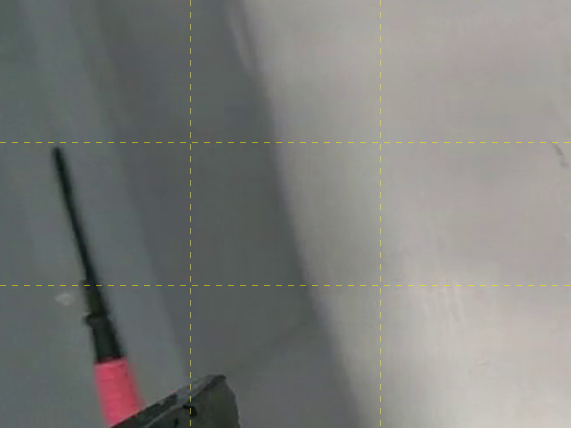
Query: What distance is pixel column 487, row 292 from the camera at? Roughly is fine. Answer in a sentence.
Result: Along the camera's viewing axis, pixel column 487, row 292 is 347 millimeters out.
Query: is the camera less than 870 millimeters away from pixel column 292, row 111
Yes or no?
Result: Yes
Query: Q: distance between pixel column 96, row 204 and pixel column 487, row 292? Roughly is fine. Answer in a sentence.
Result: The segment joining pixel column 96, row 204 and pixel column 487, row 292 has a length of 199 millimeters.
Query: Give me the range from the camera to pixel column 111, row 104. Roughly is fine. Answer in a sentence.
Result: From the lens, pixel column 111, row 104 is about 217 millimeters away.
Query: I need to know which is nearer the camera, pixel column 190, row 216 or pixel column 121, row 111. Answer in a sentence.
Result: The nearer to the camera, of pixel column 190, row 216 and pixel column 121, row 111, is pixel column 121, row 111.
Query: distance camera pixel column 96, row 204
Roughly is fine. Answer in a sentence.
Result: Measured from the camera, pixel column 96, row 204 is 216 millimeters away.
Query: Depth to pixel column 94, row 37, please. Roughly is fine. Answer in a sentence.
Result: Measured from the camera, pixel column 94, row 37 is 219 millimeters away.
